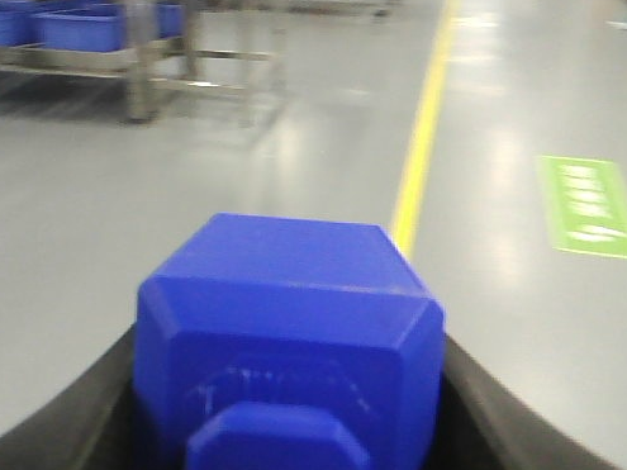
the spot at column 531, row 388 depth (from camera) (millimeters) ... 1517
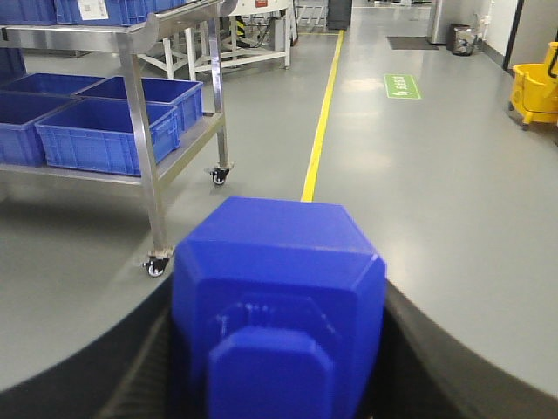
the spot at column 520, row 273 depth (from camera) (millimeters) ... 1670
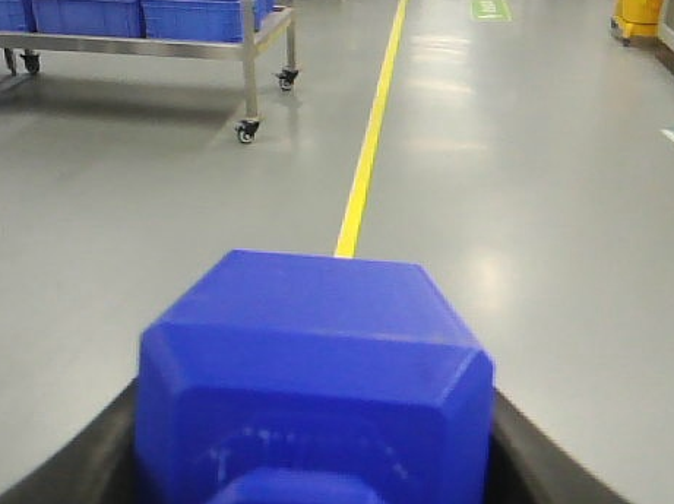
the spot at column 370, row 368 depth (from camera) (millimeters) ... 87
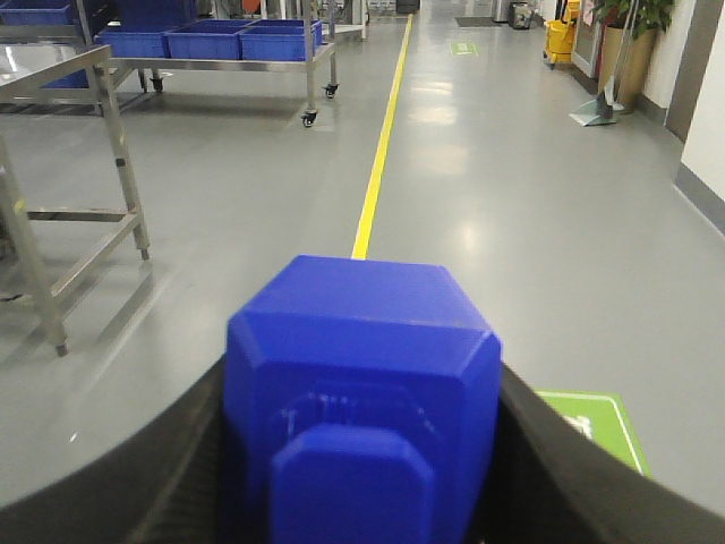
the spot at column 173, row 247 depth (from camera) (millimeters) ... 2244
